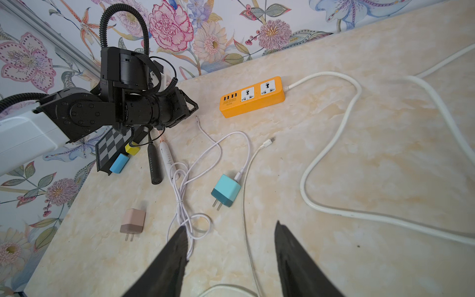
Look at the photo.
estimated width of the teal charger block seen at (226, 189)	1.8 inches
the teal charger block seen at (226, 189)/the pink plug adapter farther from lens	the pink plug adapter
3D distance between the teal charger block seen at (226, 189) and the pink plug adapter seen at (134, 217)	9.4 inches
